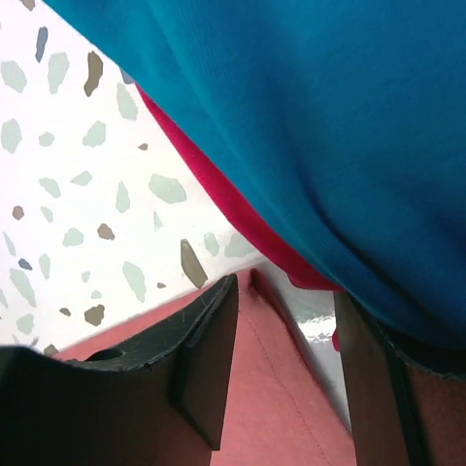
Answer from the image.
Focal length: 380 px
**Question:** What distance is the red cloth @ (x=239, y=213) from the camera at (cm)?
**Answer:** 14.7

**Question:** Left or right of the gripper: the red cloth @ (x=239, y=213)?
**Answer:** left

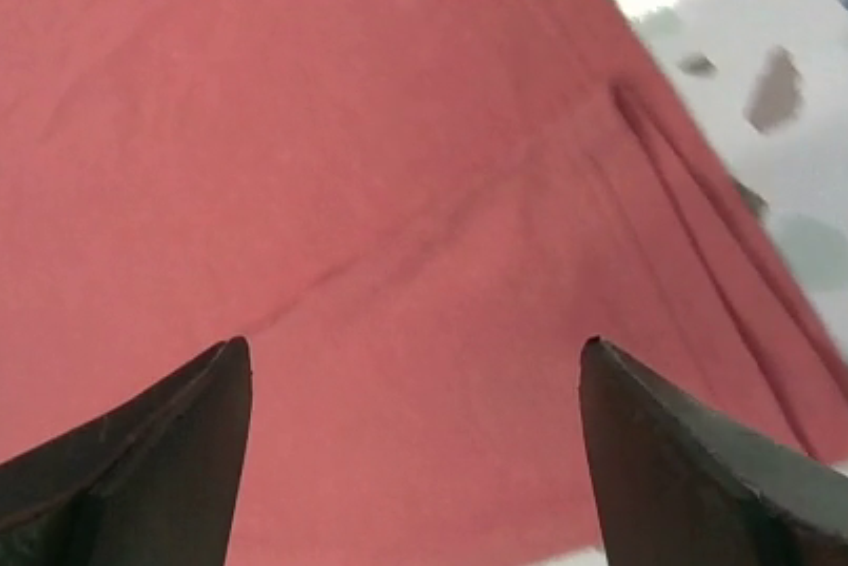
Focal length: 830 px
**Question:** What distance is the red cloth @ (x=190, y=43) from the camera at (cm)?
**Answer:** 30.1

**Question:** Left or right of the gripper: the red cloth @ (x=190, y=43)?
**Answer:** left

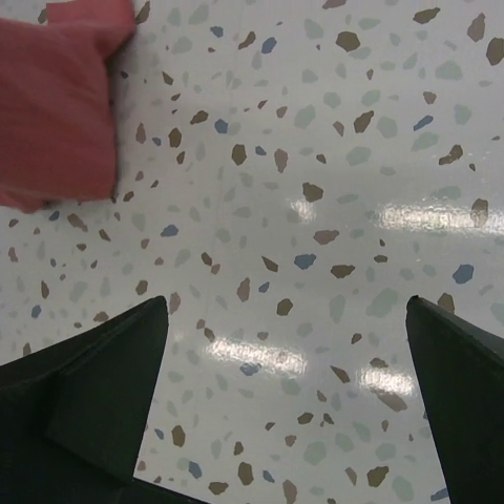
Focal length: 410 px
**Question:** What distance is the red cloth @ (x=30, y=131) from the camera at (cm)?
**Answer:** 33.7

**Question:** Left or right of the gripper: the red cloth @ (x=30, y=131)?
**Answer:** left

